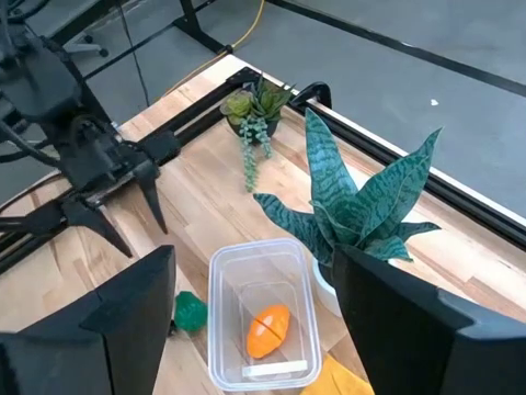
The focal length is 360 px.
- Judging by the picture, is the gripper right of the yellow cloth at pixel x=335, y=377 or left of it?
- left
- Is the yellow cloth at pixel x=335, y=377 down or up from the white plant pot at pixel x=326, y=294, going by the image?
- down
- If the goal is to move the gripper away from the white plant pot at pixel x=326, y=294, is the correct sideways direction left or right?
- left
